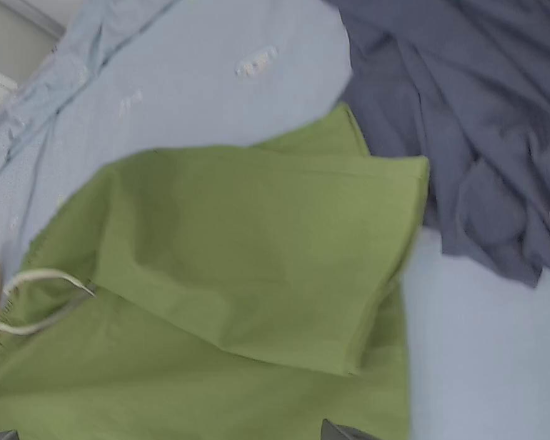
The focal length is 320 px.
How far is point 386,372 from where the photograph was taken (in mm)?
174

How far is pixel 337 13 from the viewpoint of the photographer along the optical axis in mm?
328

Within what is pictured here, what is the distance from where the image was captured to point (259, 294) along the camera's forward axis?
8.52 inches

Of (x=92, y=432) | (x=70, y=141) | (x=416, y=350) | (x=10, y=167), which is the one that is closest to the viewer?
(x=416, y=350)

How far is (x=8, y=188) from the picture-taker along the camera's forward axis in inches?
26.31

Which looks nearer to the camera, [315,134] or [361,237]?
[361,237]

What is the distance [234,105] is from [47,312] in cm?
31.0

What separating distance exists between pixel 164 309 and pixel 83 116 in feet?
1.656

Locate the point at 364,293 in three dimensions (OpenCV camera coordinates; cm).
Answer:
(5.1, 3.9, 18.3)

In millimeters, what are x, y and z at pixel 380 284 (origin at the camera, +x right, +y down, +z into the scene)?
(59, 33, 182)

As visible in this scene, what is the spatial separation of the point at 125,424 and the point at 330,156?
0.257 meters

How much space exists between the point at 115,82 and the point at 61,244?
0.387 m

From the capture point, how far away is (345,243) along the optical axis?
20.8 cm

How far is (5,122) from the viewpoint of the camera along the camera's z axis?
74.0 cm

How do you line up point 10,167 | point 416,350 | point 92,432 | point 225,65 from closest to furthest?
point 416,350 < point 92,432 < point 225,65 < point 10,167

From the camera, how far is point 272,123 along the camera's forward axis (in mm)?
306

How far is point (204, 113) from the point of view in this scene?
0.358 m

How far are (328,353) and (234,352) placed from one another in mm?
68

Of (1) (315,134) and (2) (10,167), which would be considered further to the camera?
(2) (10,167)

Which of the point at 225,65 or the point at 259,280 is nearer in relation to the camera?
the point at 259,280

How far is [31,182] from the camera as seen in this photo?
56.6 centimetres

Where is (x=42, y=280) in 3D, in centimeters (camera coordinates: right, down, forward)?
(-23.7, 5.7, 27.2)

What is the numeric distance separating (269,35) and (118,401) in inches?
16.05
